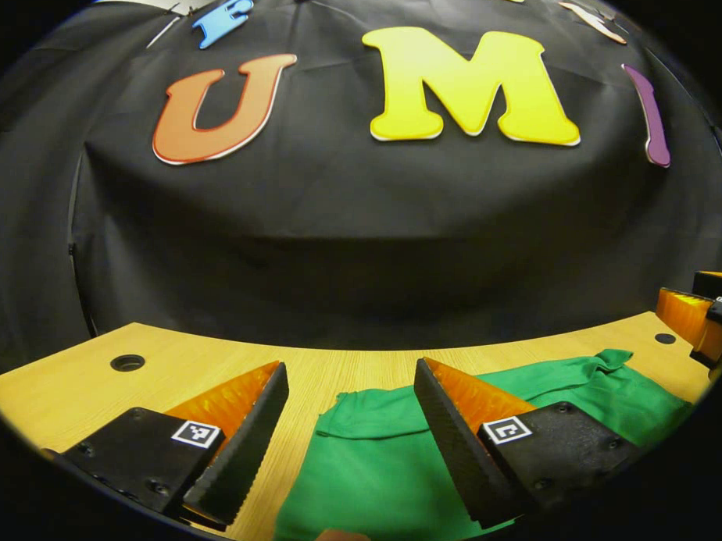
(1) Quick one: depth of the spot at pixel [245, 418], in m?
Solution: The depth is 0.074 m.
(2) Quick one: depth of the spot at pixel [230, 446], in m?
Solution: The depth is 0.055 m.
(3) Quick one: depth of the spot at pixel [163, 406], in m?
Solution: The depth is 0.181 m.
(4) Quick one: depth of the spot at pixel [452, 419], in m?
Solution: The depth is 0.076 m.
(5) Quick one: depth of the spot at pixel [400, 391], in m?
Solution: The depth is 0.256 m.
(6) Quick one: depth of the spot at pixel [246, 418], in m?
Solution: The depth is 0.074 m.
